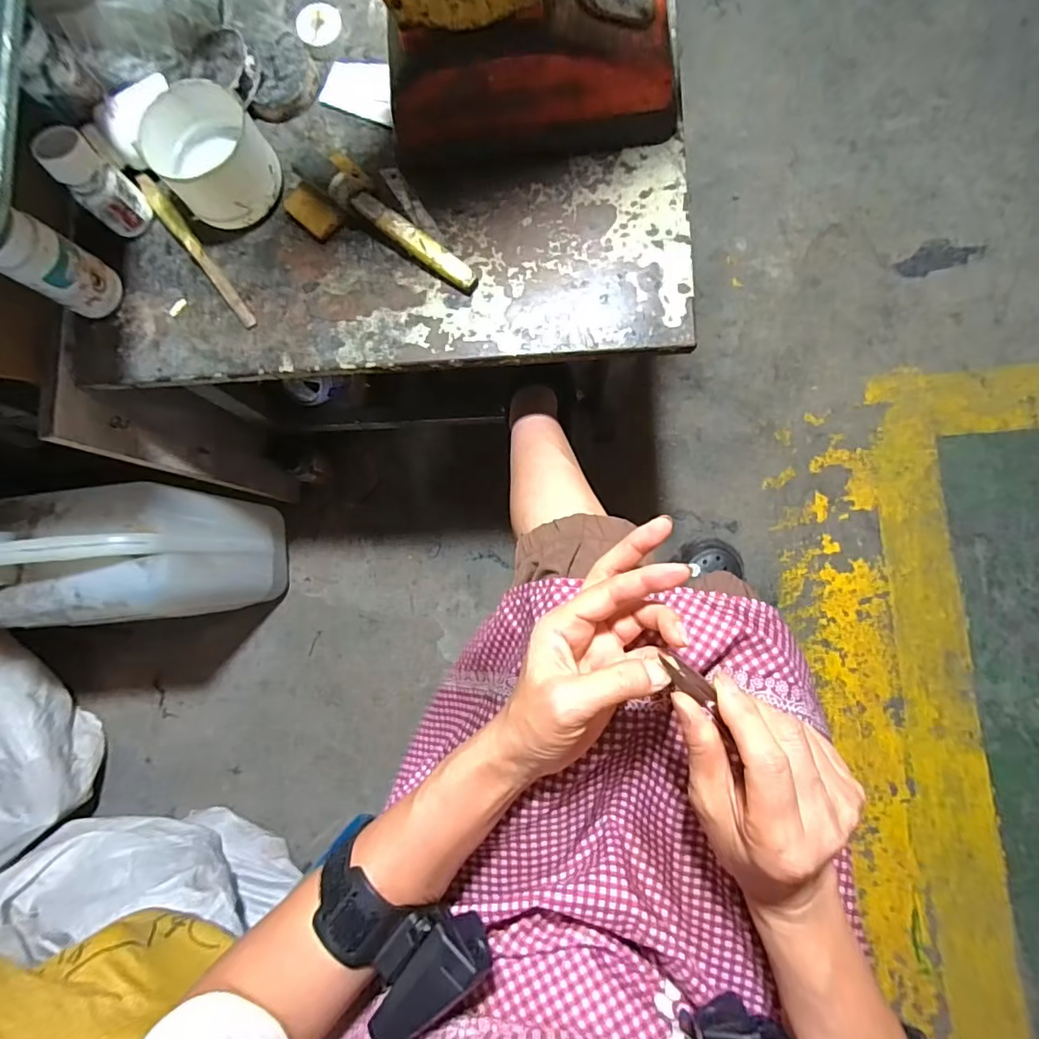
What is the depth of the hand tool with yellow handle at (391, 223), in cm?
45.0
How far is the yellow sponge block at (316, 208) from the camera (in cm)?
47.1
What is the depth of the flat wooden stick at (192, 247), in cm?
46.8
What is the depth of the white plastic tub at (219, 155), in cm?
45.1
